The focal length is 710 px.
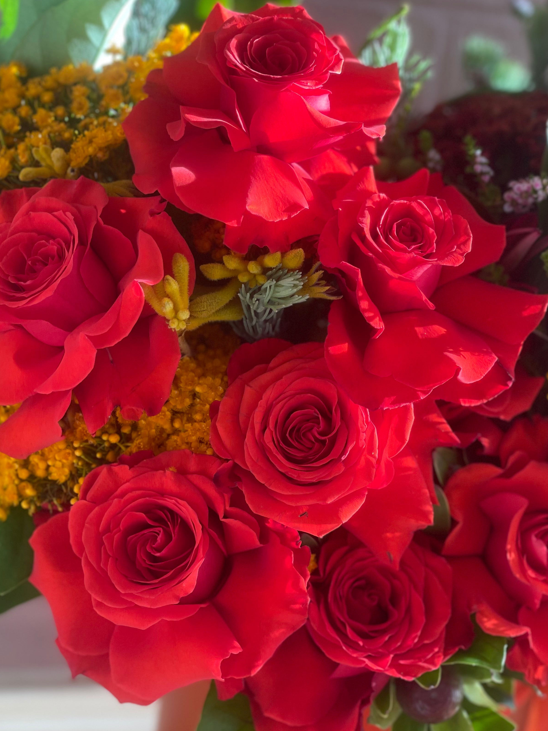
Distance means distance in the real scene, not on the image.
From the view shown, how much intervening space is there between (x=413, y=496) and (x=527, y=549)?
11 cm

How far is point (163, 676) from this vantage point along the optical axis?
37 centimetres

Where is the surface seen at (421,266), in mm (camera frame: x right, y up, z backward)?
(77, 52, -368)

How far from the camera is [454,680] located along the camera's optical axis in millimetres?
436

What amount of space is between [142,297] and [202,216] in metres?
0.09

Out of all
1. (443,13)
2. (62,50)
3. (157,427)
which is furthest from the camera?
(443,13)

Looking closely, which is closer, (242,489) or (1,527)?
(242,489)

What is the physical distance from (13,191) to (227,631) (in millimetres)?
275

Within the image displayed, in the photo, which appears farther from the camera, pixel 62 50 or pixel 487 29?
pixel 487 29

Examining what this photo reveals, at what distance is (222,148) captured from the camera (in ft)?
1.27

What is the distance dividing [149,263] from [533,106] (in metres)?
0.38

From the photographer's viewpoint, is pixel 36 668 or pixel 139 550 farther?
pixel 36 668

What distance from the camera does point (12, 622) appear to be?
2.94ft

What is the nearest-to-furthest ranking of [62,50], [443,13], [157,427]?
[157,427] → [62,50] → [443,13]

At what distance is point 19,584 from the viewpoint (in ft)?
1.63

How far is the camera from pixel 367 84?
40 centimetres

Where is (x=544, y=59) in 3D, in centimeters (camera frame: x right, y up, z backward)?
(28, 32, -74)

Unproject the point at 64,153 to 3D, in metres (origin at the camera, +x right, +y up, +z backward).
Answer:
(-0.13, 0.13, -0.44)

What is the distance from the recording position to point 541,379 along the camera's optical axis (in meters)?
0.46

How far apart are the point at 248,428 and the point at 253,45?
20cm

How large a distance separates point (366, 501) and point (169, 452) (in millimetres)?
115

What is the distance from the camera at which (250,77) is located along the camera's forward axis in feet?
1.19

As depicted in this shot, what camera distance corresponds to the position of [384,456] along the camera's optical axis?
371 millimetres
